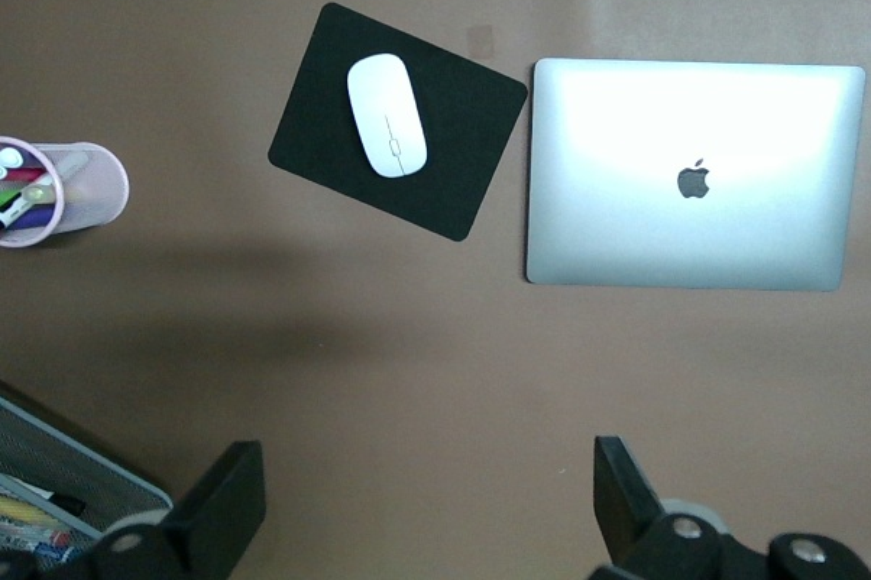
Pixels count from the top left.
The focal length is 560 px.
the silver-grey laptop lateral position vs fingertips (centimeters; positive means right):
+21
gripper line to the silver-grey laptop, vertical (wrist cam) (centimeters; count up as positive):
+9
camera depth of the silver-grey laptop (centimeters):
52
